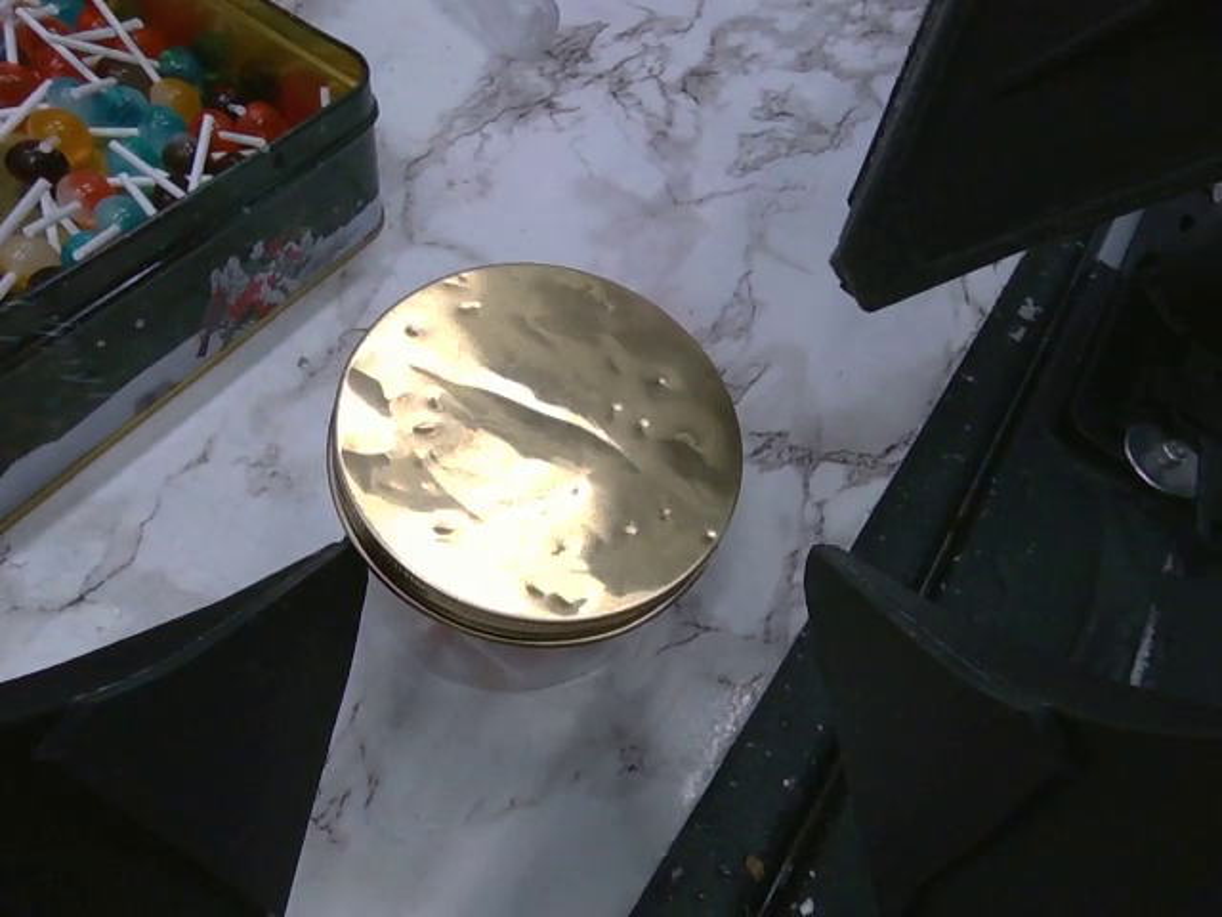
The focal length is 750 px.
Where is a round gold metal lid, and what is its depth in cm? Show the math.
Location: (537, 444)
Edge pixels: (340, 389), (728, 518)
Size in pixels = √((728 − 340)² + (518 − 389)²) = 409 px
Physical size ≈ 7.8 cm
Distance = focal length × physical size ÷ size in pixels = 750 × 7.8 ÷ 409 = 14.3 cm
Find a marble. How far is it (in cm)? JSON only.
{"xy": [676, 153], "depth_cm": 29.8}
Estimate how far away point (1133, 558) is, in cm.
24.5
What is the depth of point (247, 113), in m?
0.236
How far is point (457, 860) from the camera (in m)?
0.167
